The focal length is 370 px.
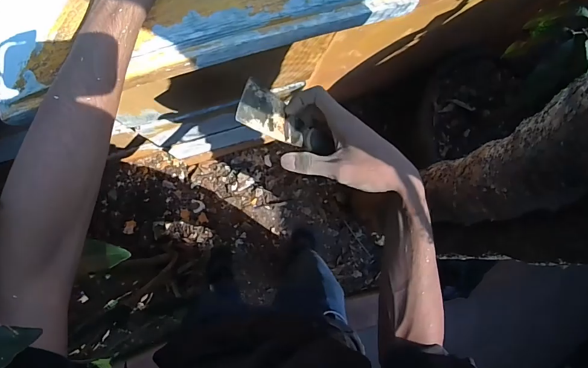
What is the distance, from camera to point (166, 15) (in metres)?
0.307

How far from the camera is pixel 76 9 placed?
0.275 m

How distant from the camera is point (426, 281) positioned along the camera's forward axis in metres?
0.389

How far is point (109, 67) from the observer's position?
0.241m

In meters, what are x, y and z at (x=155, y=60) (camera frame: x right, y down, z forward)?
(-0.135, -0.121, 0.332)

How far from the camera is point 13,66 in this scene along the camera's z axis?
287 millimetres

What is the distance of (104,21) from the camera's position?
23.9 cm

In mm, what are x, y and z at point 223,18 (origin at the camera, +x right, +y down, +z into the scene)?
(-64, -157, 325)

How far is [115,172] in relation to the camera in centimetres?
147.0

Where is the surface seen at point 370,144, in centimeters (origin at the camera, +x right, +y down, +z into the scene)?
(7.8, -3.8, 37.2)

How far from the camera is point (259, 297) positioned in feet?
4.626

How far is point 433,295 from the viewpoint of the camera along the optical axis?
393 millimetres
